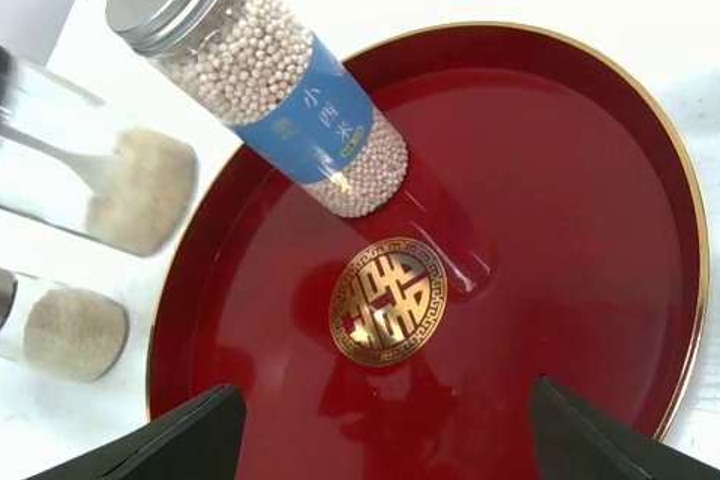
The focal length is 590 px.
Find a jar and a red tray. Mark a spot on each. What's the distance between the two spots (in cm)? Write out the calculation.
Jar: pixel (210, 21), depth ~ 21.5 cm
Red tray: pixel (537, 246), depth ~ 27.1 cm
Difference across the image ~ 15.3 cm
Depth difference = 27.1 - 21.5 = 5.6 cm
Distance = sqrt(difference across the image**2 + depth difference**2) = sqrt(15.3**2 + 5.6**2) = 16.3 cm
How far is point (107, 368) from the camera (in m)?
0.404
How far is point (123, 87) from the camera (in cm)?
53.3
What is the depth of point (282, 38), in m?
0.238
